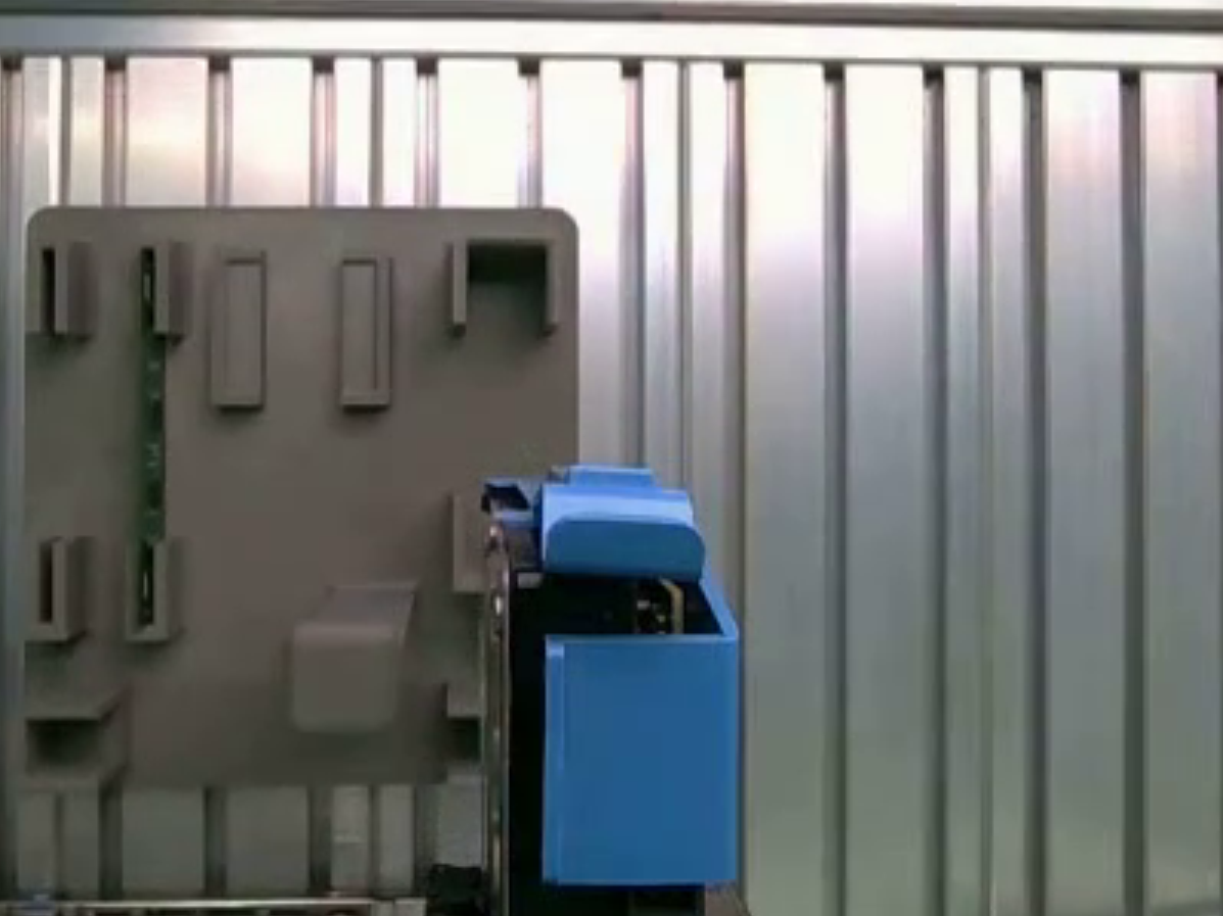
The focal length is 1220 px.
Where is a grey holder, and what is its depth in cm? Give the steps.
Location: (280, 396)
Endpoints: (298, 209), (298, 782)
Size in the image = 782 − 209 = 573 px
Real size ≈ 21.5 cm
Depth = focal length × real size ÷ size in the image = 1220 × 21.5 ÷ 573 = 45.8 cm
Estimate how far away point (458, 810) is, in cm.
46.0
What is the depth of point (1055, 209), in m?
0.477
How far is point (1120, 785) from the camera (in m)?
0.474
